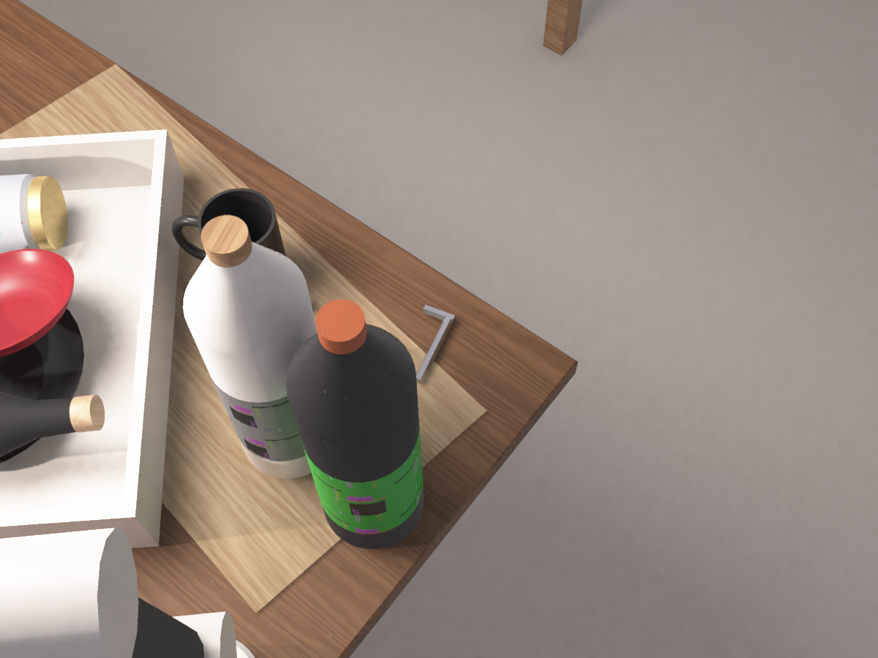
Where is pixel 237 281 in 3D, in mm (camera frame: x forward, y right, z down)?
(661, -132, -31)

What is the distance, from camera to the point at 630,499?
176.9cm

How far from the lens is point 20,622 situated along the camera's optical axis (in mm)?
421

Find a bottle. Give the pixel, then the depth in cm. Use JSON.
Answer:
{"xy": [252, 339], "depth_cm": 68.5}

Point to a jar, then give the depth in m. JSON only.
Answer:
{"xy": [31, 213], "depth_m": 0.950}

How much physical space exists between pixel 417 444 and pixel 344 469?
0.066 m

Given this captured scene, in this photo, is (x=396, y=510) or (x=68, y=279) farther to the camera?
(x=68, y=279)

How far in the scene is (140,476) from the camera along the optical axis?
82.1 cm

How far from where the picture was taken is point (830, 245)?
203.4cm

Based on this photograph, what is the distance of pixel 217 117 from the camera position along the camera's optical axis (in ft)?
7.274

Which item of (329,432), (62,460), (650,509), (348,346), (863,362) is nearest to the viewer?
(348,346)

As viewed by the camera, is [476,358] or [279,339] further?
[476,358]

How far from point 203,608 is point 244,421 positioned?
0.558 feet

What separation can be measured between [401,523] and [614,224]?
1.350 m

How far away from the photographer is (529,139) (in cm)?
217.8

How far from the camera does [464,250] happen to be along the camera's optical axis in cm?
203.5

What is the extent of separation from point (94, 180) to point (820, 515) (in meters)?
1.331

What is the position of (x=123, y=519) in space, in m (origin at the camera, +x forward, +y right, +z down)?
(0.800, -0.251, 0.151)

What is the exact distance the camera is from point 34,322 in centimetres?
90.1
